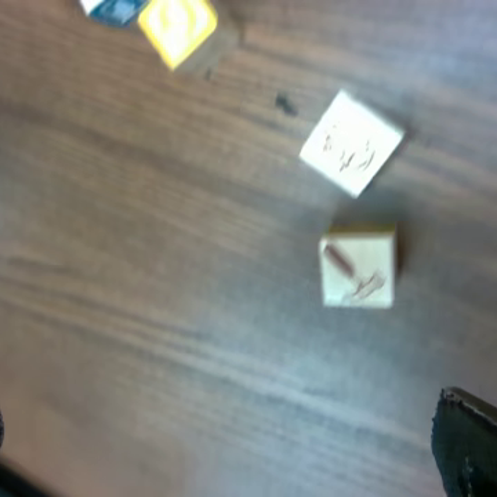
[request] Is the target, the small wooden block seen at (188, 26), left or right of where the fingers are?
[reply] Easy: left.
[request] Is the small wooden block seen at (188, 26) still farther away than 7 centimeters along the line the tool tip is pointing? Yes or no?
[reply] yes
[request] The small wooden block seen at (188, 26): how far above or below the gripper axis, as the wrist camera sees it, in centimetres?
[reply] It's 7.7 centimeters up.
